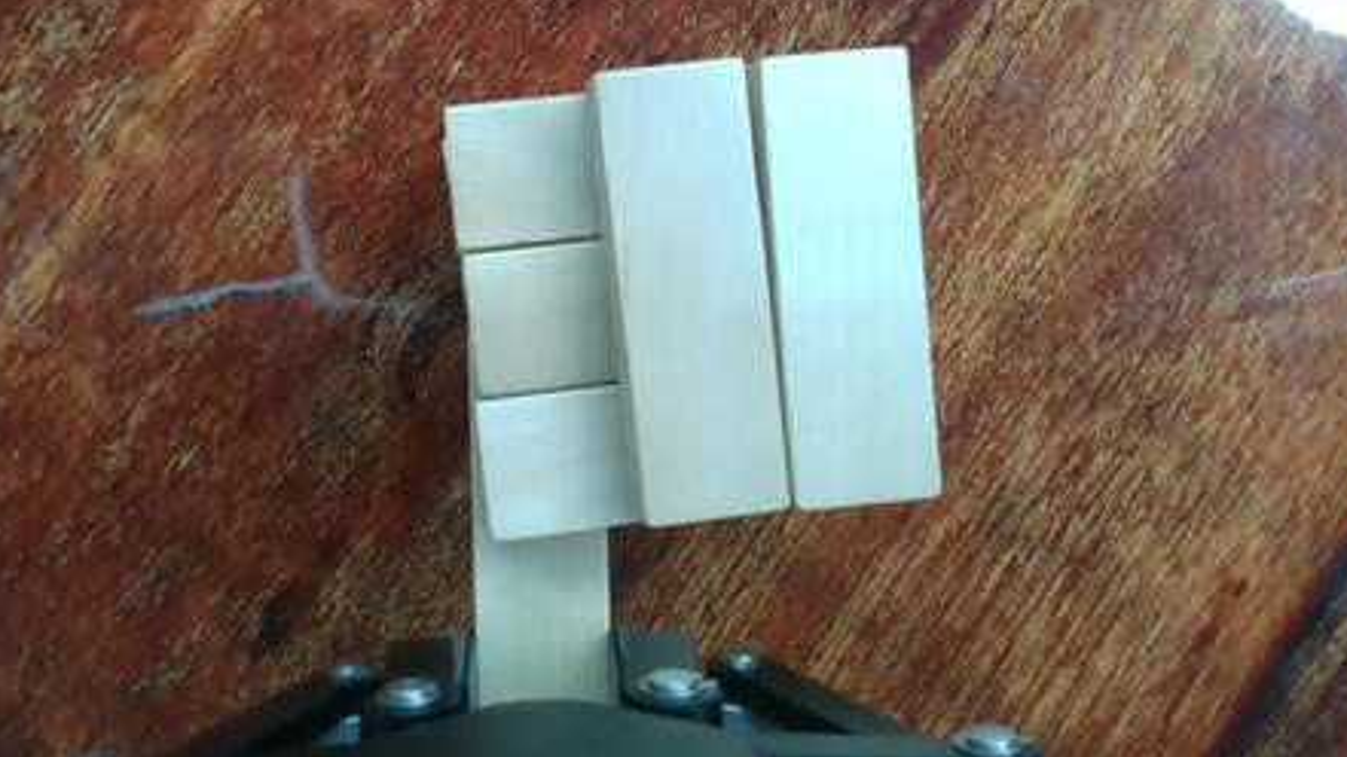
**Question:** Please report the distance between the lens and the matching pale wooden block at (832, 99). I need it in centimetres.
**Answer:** It's about 22.8 cm away.

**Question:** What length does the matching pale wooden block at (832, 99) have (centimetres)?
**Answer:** My estimate is 7.5 cm.

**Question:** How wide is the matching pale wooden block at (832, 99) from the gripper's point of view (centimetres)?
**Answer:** I'd estimate 2.5 cm.

